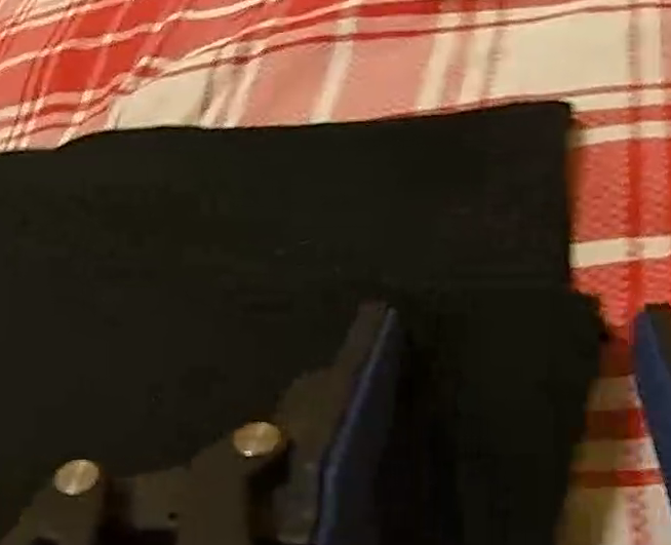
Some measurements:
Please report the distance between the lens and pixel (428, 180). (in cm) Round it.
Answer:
Approximately 17 cm
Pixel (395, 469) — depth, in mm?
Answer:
Approximately 132 mm
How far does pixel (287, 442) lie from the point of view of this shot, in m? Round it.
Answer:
Approximately 0.09 m
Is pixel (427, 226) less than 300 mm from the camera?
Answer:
Yep
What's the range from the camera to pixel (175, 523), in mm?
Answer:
Approximately 79 mm
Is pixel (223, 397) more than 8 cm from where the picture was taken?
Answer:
Yep
